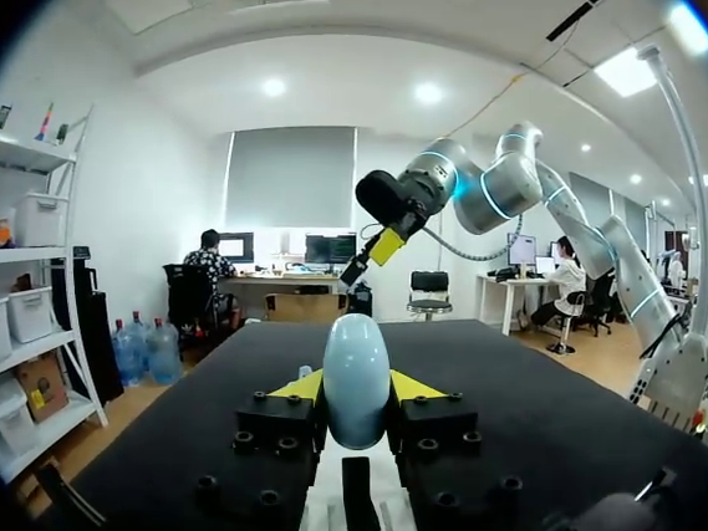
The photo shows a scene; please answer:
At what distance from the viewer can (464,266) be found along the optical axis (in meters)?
2.834

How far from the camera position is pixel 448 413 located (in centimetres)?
6.9

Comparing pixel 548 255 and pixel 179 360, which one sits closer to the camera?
pixel 179 360

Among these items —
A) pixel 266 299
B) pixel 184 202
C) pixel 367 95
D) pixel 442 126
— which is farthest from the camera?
pixel 442 126

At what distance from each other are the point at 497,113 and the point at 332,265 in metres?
2.451

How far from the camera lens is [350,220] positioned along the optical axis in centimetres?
291.2

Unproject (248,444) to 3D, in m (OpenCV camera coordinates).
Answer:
(-0.031, 0.052, 0.059)

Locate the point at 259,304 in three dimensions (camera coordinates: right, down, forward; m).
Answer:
(-1.034, 0.417, 2.717)

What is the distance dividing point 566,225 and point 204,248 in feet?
8.190

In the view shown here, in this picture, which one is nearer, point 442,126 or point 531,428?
point 531,428

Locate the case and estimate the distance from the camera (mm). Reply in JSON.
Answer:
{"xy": [355, 378], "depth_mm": 85}

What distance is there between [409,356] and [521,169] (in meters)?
0.398

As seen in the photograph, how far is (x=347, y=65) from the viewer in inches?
66.99

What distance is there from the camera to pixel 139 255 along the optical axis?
1695 mm

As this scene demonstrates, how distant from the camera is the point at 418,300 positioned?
2111 mm

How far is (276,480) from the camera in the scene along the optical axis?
4.8cm

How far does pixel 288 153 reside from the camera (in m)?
2.854

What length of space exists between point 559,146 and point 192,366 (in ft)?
15.638
